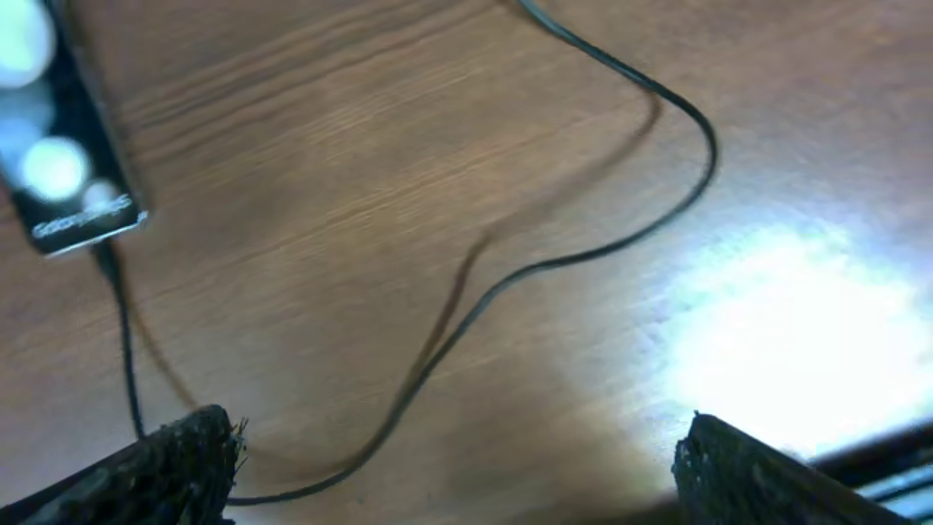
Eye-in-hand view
[request] In this picture, the phone is left of the gripper or right?
[reply] left
[request] To aim straight at the phone, how far up or down in the gripper frame should the gripper travel? Use metres.
[reply] 0.009 m up
[request] I'd like the distance from the camera to the phone. Use metres.
[reply] 0.269 m
